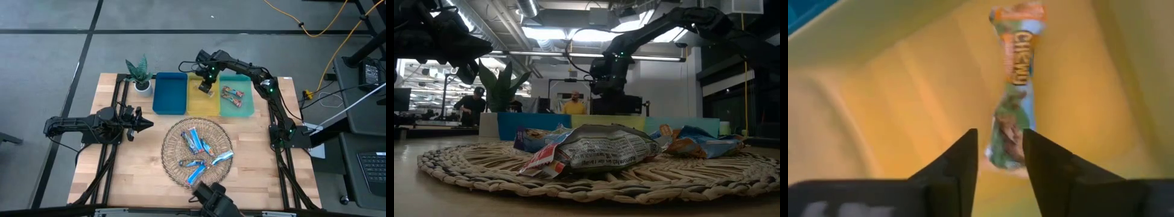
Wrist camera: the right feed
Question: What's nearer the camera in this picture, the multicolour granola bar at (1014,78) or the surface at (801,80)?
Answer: The multicolour granola bar at (1014,78).

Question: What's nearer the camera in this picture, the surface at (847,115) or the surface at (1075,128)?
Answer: The surface at (1075,128).

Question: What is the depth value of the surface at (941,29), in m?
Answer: About 0.162 meters.

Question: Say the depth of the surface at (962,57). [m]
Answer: About 0.164 meters.

